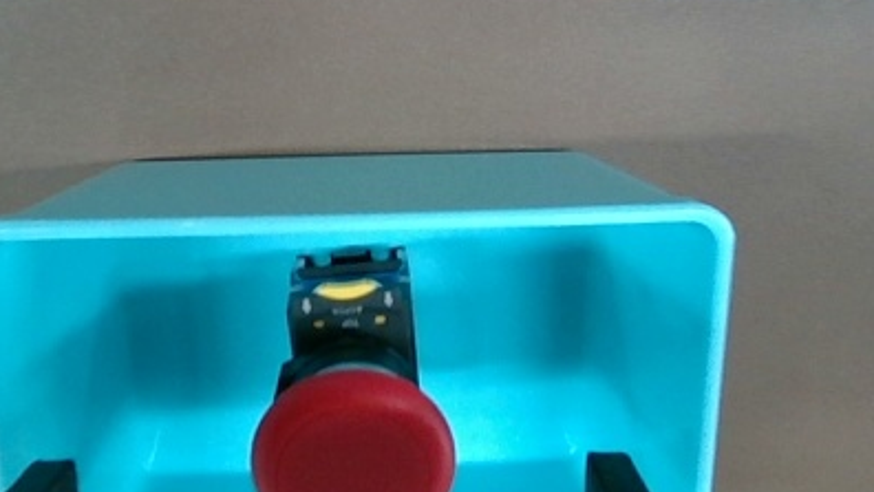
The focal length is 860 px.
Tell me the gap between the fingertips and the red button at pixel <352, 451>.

About 0.013 meters

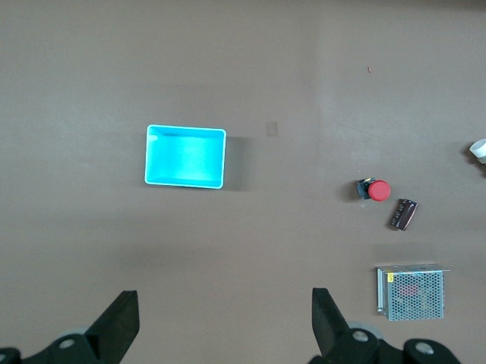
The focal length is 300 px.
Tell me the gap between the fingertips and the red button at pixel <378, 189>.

About 0.447 meters

